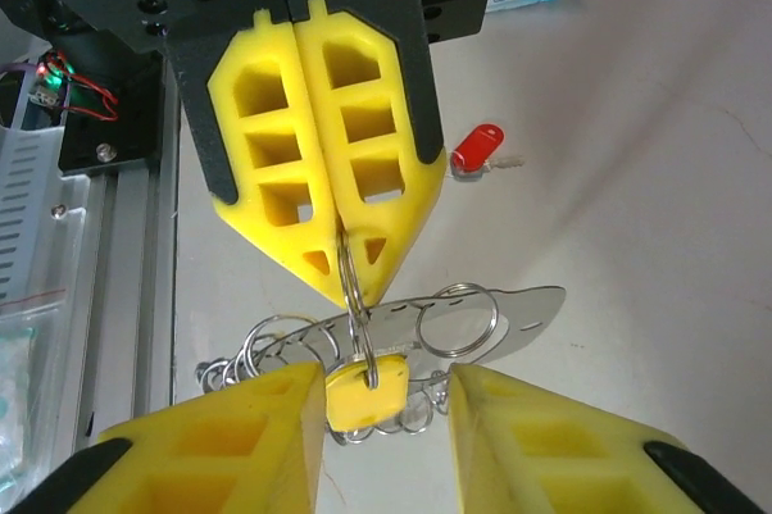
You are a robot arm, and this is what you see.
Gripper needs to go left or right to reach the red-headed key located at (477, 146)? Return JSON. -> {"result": "right"}
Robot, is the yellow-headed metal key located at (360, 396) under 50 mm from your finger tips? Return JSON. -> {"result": true}
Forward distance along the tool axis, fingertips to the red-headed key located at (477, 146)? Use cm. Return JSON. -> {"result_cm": 27.1}
